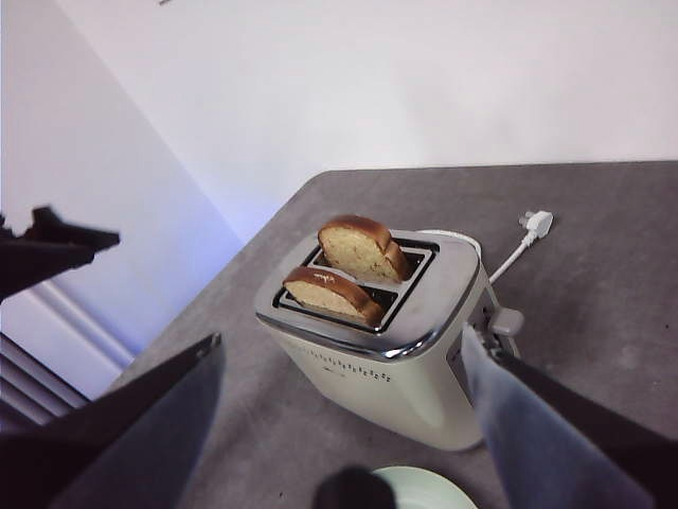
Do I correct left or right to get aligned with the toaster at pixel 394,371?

The toaster at pixel 394,371? right.

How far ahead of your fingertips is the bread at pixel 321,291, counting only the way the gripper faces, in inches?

Close to 11.6 inches.

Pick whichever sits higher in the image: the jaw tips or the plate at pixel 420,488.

The jaw tips are higher in the image.

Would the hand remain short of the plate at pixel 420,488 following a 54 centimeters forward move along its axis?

nope

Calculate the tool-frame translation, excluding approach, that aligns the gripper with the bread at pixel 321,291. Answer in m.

You'd move 0.024 meters left and 0.126 meters down.

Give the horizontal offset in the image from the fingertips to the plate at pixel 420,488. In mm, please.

It's 72 millimeters right.

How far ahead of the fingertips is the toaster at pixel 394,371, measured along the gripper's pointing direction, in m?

0.235 meters or so.

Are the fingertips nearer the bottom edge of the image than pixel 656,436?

Nope.

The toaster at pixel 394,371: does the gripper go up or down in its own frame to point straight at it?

It's down.

